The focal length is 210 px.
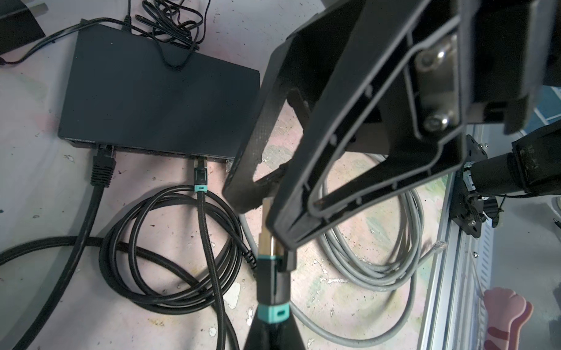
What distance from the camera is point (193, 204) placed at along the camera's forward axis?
0.620 ft

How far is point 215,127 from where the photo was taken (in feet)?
0.658

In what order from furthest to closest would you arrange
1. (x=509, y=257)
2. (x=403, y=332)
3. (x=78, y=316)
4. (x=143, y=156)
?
(x=509, y=257) → (x=403, y=332) → (x=143, y=156) → (x=78, y=316)

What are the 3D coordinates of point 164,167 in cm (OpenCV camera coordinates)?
(-11.1, -0.6, 19.3)

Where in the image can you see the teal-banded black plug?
(272, 278)

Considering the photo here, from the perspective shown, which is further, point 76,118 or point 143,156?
point 143,156

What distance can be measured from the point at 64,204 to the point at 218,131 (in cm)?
13.3

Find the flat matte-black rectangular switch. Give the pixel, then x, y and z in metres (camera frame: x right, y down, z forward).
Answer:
(157, 97), at (-0.111, -0.065, 0.186)

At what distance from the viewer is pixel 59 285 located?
0.435ft

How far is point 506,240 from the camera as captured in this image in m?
0.428

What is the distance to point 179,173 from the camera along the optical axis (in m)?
0.198

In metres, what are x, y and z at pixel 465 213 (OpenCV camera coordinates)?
(0.324, 0.064, 0.371)

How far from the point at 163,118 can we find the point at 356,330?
296 mm

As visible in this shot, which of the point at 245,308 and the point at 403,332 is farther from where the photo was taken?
the point at 403,332

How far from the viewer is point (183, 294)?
6.27 inches

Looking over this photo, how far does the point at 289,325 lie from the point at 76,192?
7.66 inches

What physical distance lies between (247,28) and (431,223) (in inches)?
15.63

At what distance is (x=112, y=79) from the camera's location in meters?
0.174

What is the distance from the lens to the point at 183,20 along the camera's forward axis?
24.9 cm
